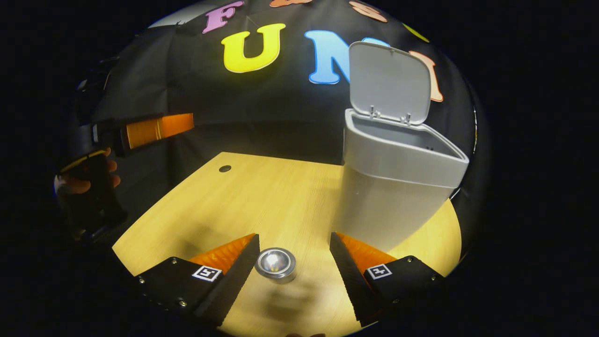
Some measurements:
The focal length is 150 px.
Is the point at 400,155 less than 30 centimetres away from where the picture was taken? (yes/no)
yes

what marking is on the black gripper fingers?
small black and white square tags

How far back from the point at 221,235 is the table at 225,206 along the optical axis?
~8.5 centimetres

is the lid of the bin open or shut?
the lid is open.

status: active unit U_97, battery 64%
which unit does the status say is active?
the active unit is U_97.

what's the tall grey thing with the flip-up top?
it looks like a trash bin.

